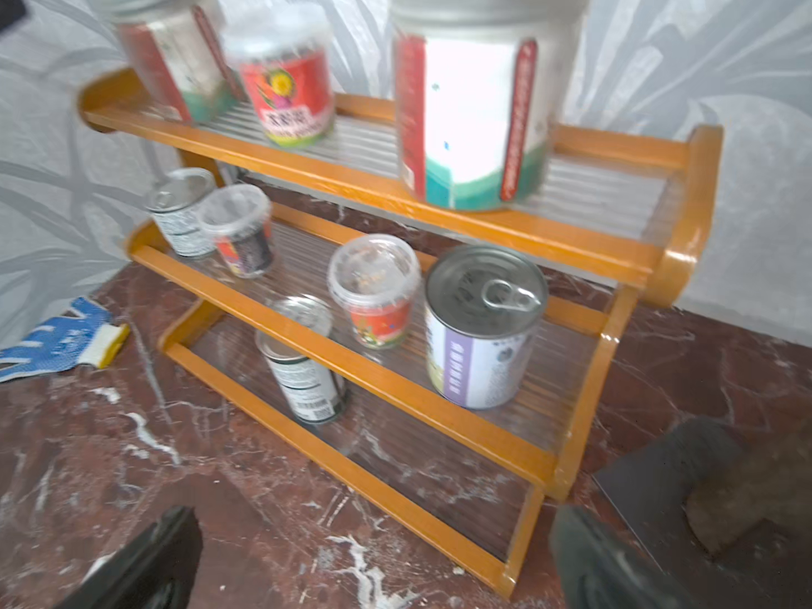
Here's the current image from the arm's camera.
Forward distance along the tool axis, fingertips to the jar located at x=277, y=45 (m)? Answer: 0.195 metres
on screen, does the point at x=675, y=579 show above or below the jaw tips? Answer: below
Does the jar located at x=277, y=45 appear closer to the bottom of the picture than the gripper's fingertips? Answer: no
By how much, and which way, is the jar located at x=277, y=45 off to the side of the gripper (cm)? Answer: left by 5.9 centimetres
